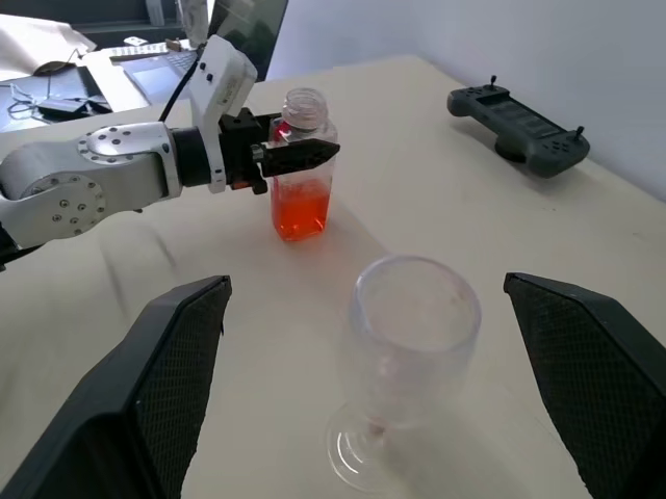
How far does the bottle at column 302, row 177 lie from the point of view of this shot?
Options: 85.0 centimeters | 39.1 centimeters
39.1 centimeters
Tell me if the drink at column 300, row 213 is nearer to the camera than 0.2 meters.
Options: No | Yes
No
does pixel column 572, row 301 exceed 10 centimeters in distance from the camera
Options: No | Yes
No
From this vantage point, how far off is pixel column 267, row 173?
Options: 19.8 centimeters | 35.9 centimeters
35.9 centimeters
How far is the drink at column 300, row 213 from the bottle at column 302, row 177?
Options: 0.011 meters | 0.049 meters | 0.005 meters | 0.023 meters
0.049 meters
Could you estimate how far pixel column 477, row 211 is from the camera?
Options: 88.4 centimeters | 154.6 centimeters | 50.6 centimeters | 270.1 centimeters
50.6 centimeters
